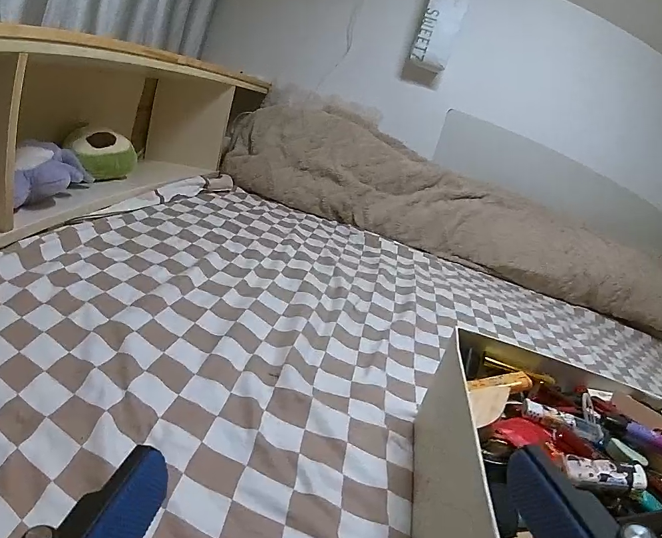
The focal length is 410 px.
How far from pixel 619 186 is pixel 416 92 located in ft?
2.556

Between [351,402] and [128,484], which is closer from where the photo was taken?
[128,484]

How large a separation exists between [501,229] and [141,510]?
1.099 metres

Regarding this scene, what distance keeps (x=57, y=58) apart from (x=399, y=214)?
2.771 feet

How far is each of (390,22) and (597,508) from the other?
55.84 inches

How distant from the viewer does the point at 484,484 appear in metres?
0.182

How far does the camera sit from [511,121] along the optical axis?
1.197m

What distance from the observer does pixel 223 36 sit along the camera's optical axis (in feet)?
4.156

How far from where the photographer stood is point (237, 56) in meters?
1.283

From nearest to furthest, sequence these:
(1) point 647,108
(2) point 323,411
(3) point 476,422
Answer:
(3) point 476,422 → (2) point 323,411 → (1) point 647,108

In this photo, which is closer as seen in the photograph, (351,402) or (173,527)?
(173,527)

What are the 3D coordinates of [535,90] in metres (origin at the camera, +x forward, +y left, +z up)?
(1.148, -0.666, 0.618)

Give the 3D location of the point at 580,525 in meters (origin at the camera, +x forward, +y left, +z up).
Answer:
(0.062, -0.054, -0.052)

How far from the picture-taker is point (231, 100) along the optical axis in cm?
100.3

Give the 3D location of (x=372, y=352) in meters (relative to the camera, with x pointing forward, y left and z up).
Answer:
(0.508, -0.053, -0.105)

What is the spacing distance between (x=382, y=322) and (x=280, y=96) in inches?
35.51

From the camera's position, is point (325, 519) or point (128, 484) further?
point (325, 519)

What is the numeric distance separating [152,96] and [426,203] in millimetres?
828

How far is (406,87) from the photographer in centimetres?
123.2

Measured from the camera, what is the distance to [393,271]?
0.805 meters

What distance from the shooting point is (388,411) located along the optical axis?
1.312ft

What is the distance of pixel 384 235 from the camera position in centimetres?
103.4

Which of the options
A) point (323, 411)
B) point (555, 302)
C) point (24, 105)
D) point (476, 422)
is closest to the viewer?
point (476, 422)
